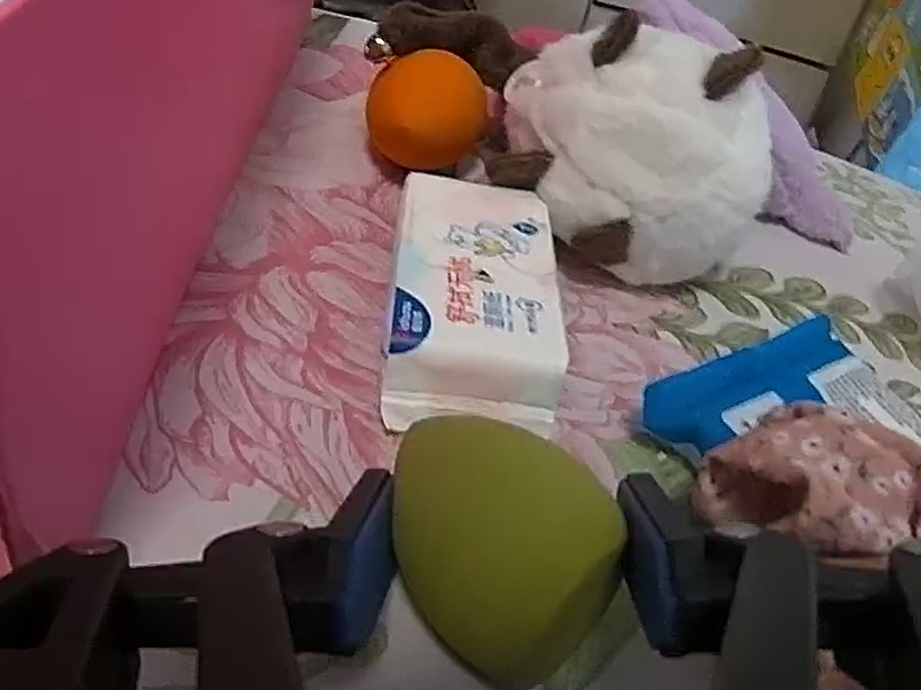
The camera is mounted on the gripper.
Q1. Is the width of the white plush toy smaller than 6 in? Reply YES or NO.
A1. YES

Q2. Right or left? Which way must the white plush toy be moved for it to appear horizontally centred in the photo?
A2. left

